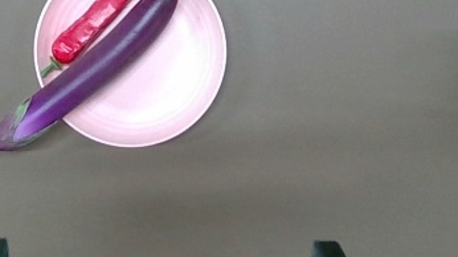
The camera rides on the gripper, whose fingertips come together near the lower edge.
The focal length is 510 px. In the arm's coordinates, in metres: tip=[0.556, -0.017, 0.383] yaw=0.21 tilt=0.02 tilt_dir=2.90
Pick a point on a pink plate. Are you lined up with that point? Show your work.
Pink plate: pixel (171, 85)
Spot straight below the gripper: (190, 87)
Error right in the picture: about -0.021 m
Error up in the picture: about 0.002 m
Picture right, in the arm's axes = (cos(yaw), sin(yaw)) = (cos(0.21), sin(0.21)) = (0.978, 0.208)
Picture up, in the arm's axes = (-sin(yaw), cos(yaw)) = (-0.208, 0.978)
Move = error right * picture right + error up * picture up = -0.021 * (0.978, 0.208) + 0.002 * (-0.208, 0.978) = (-0.021, -0.002) m
New position = tip + move = (0.556, -0.017) + (-0.021, -0.002) = (0.535, -0.019) m
Distance to move = sqrt((-0.021)^2 + (-0.002)^2) = 0.021 m
Lined up (within 0.02 m)? 0.021 >= 0.02, so no
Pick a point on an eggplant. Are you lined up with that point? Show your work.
Eggplant: pixel (98, 65)
Spot straight below the gripper: (190, 87)
Error right in the picture: about -0.088 m
Error up in the picture: about 0.029 m
Picture right, in the arm's axes = (cos(yaw), sin(yaw)) = (cos(0.21), sin(0.21)) = (0.978, 0.208)
Picture up, in the arm's axes = (-sin(yaw), cos(yaw)) = (-0.208, 0.978)
Move = error right * picture right + error up * picture up = -0.088 * (0.978, 0.208) + 0.029 * (-0.208, 0.978) = (-0.092, 0.010) m
New position = tip + move = (0.556, -0.017) + (-0.092, 0.010) = (0.464, -0.007) m
Distance to move = sqrt((-0.092)^2 + 0.010^2) = 0.093 m
Lined up (within 0.02 m)? 0.093 >= 0.02, so no
